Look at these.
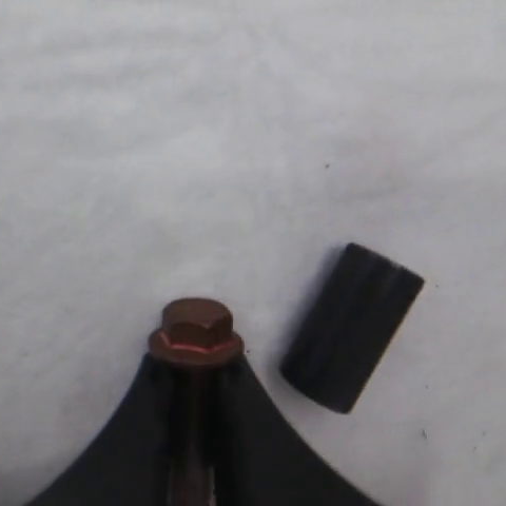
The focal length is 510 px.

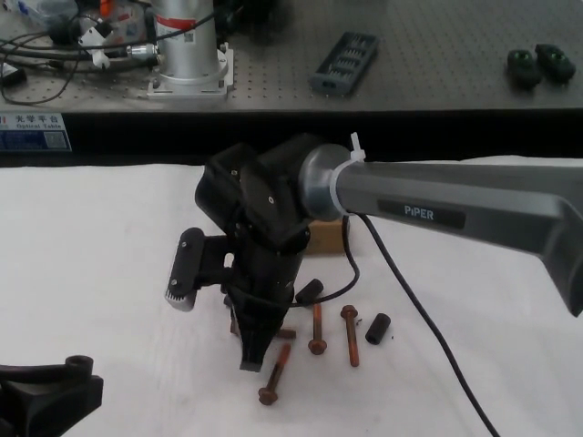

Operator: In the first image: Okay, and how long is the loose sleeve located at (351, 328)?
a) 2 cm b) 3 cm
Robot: b
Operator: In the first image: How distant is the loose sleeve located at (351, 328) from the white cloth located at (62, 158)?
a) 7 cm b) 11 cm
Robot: a
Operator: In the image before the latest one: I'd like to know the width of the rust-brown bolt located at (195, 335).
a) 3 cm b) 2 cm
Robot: b
